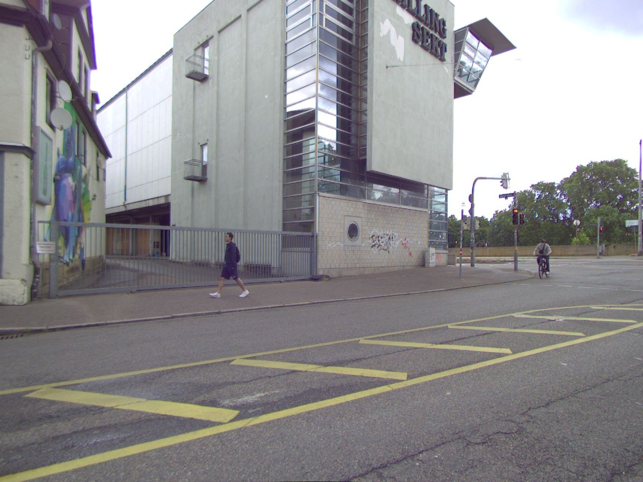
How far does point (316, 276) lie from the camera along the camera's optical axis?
16.7 meters

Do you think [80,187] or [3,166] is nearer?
[3,166]

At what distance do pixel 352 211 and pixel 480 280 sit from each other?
22.1 ft

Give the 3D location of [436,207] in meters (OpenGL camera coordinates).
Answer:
(7.31, 2.02, -25.26)

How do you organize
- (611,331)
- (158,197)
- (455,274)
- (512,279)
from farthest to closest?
(158,197), (455,274), (512,279), (611,331)

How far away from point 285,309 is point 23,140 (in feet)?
25.0

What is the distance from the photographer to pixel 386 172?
1996cm

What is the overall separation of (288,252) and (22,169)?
10923 mm

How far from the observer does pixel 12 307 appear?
868cm

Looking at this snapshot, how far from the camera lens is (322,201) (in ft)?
58.8

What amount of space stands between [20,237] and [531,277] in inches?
677

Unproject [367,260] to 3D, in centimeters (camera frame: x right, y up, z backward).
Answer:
(238, -99, -2025)

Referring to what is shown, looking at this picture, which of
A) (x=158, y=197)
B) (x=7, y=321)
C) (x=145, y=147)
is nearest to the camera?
(x=7, y=321)

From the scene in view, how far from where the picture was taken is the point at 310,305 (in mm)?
9970

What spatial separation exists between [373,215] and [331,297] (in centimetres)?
988

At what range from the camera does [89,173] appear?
19271mm

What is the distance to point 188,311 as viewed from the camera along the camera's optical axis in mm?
9050

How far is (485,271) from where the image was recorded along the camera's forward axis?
1880cm

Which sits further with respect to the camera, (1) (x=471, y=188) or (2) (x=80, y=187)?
(1) (x=471, y=188)

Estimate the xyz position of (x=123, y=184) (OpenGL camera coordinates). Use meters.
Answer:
(-19.15, 5.28, -38.15)

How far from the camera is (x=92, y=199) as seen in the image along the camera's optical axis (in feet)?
65.3

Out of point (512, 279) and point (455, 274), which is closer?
point (512, 279)

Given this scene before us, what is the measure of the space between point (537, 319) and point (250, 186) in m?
16.1
